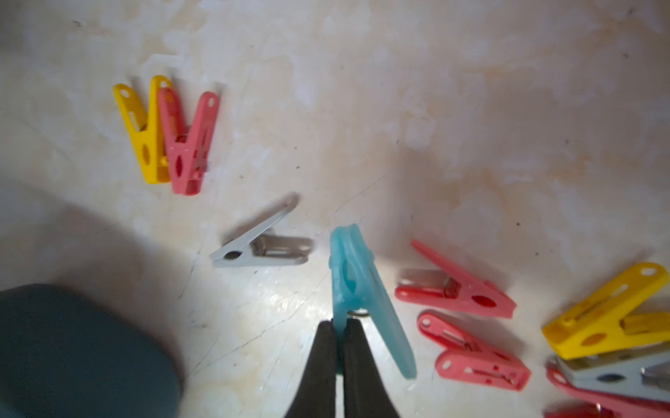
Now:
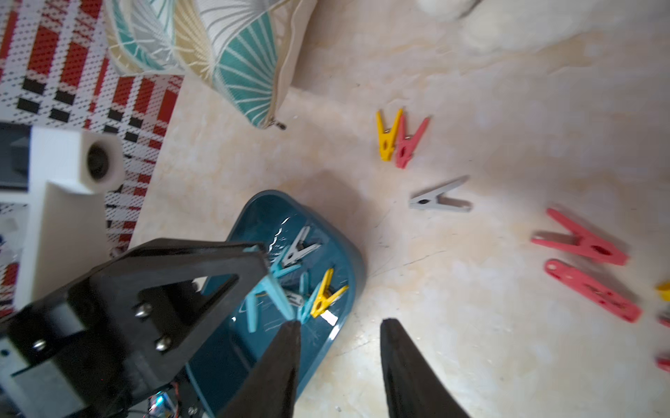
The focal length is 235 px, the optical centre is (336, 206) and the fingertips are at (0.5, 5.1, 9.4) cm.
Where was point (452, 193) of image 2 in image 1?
[280, 227]
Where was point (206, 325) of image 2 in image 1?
out of view
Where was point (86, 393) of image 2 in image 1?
out of view
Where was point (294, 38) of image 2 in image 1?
out of view
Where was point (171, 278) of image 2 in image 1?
out of view
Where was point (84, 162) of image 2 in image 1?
out of view
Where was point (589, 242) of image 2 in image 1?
[468, 291]
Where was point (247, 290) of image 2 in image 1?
out of view
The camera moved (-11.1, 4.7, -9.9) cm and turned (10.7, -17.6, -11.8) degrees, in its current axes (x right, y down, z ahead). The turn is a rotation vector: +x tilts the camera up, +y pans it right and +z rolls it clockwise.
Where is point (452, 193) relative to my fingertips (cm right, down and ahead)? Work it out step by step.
Same point in image 1: (280, 227)
Lens distortion: small
Corrected for the turn = (280, 227) rotated by (-10.7, 17.6, 11.8) degrees = (345, 267)
Parallax in x = 345 - 452 = -107 px
Pixels from centre = 345 - 336 = 9 px
Depth = (focal length * move right - pixels from centre * move ahead) / parallax = (235 * (-11.1) - 9 * (-9.9)) / (-107) = (-2608.5 - (-89.1)) / (-107) = -2519.4 / (-107) = 23.5 cm
Right of the camera = (x - centre x) * depth / focal length = (452 - 336) * 23.5 / 235 = 11.6 cm
Down from the camera = (y - centre y) * depth / focal length = (193 - 206) * 23.5 / 235 = -1.3 cm
Offset = (right, down, depth) - fingertips = (11.6, -1.3, 23.5) - (0.5, 5.1, 9.4) = (11.1, -6.4, 14.1) cm
Between the fingers? no
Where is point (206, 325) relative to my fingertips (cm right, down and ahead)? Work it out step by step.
Same point in image 1: out of view, so can't triangulate
Depth ~ 13.7 cm
Right of the camera ~ -7.6 cm
Down from the camera ~ 6.5 cm
Offset = (right, down, depth) - fingertips = (-7.6, 6.5, 13.7) - (0.5, 5.1, 9.4) = (-8.1, 1.4, 4.3) cm
Between the fingers? no
